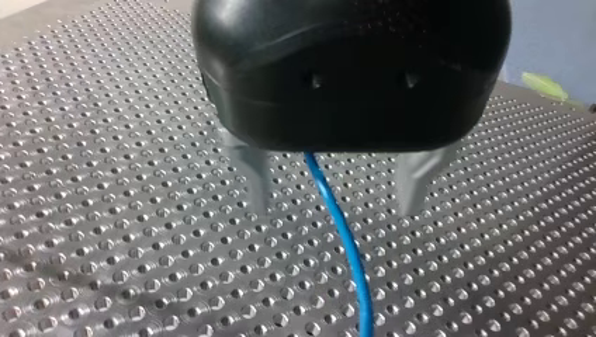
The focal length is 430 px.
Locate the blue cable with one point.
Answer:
(347, 238)

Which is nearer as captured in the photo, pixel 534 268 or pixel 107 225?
pixel 107 225

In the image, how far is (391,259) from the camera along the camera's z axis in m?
0.32

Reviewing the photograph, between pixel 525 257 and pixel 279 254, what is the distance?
20.8cm

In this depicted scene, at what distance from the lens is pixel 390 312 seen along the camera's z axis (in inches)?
11.18

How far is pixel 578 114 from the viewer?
63.0 centimetres

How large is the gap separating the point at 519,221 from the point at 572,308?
0.09 meters

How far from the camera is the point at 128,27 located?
0.55m

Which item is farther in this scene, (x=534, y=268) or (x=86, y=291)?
(x=534, y=268)

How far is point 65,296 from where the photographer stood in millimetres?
244

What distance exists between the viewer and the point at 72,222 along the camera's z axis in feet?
0.94

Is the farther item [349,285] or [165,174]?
[165,174]

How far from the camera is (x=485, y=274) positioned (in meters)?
0.33

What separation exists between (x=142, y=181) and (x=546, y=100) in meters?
0.60

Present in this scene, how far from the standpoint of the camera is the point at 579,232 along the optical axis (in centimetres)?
39.5

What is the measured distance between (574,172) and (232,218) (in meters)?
0.40

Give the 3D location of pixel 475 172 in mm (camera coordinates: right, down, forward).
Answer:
(179, -6, 440)

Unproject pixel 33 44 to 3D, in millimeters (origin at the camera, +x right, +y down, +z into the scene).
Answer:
(-290, -145, 463)
